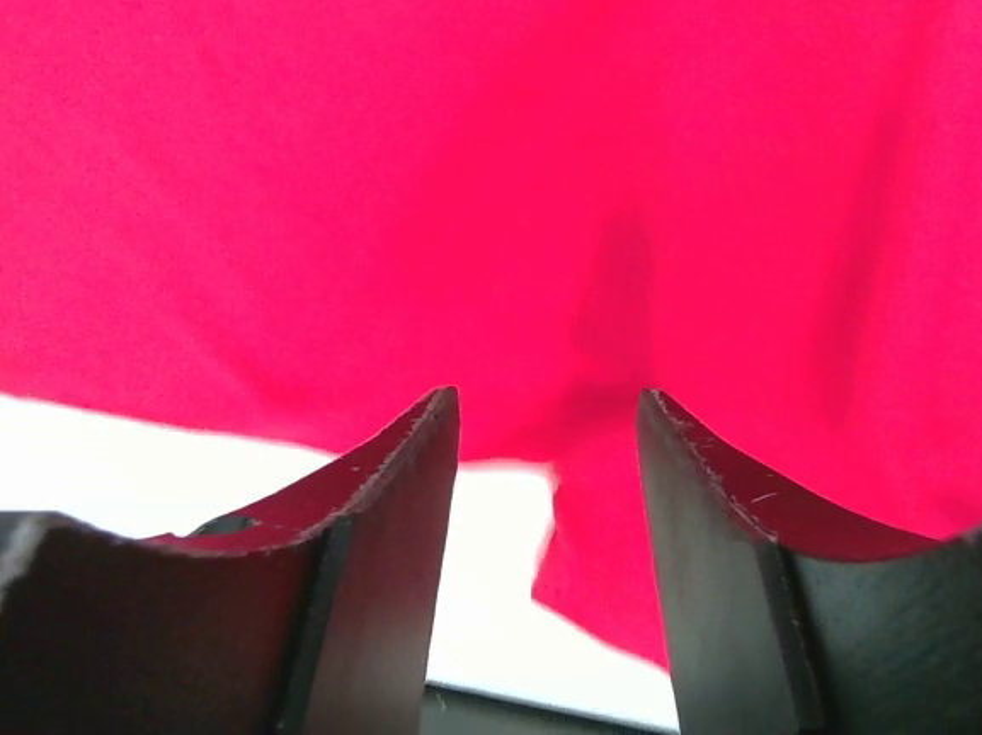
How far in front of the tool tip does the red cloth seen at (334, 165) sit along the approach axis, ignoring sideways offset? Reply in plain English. For the fingertips to be even with the red cloth seen at (334, 165), the arm must advance 0.145 meters.
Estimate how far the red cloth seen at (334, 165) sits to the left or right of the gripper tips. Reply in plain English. Compared with the fingertips, the red cloth seen at (334, 165) sits off to the side by 0.089 meters left.
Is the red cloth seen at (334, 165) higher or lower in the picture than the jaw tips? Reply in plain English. In the picture, the red cloth seen at (334, 165) appears higher than the jaw tips.
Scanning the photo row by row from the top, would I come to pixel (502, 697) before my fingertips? No.
